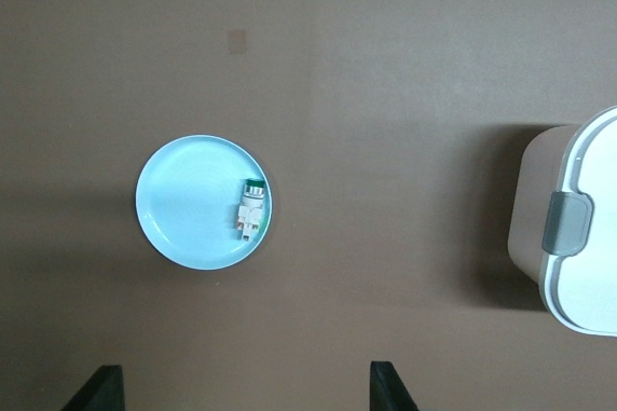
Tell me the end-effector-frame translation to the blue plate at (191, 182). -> left: 0.106 m, then up: 0.070 m, then forward: 0.418 m
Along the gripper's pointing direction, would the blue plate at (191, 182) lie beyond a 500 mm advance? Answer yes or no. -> no
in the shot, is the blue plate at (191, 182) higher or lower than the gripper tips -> higher
